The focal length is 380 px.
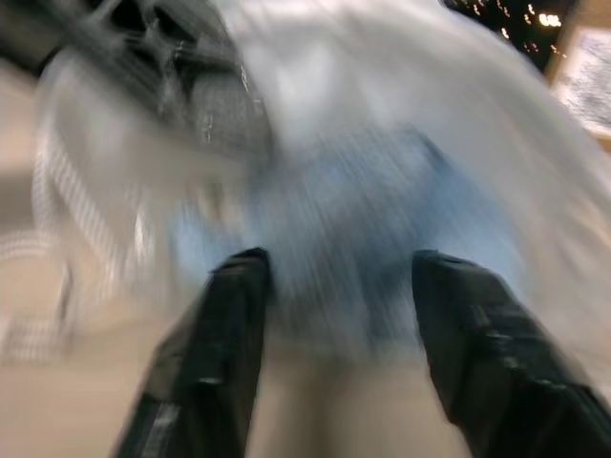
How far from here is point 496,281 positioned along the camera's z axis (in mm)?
75

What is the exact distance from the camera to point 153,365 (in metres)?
0.064

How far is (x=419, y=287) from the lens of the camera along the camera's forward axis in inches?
3.52

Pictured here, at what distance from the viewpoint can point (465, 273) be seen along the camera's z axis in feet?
0.255

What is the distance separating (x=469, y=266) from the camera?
82mm

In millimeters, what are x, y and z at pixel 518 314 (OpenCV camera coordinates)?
(38, 15, 65)

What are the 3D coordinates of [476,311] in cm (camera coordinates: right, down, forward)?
(3.1, 1.5, 6.6)

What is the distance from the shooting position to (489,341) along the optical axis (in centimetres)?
6.2

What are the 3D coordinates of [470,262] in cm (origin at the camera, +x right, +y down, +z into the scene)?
(3.8, 0.8, 8.5)

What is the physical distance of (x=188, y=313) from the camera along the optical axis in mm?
70

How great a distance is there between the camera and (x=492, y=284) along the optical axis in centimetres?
7.3

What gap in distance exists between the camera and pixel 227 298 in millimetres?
71
